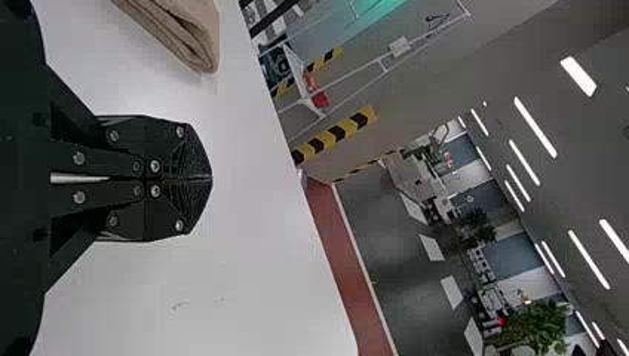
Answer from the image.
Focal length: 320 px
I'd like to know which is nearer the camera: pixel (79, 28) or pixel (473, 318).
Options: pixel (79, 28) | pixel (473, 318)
pixel (79, 28)
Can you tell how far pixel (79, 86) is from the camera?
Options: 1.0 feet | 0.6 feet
1.0 feet
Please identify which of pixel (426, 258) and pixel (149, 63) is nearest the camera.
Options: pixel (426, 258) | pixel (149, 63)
pixel (149, 63)
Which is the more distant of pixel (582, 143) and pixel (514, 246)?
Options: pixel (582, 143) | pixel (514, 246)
pixel (514, 246)
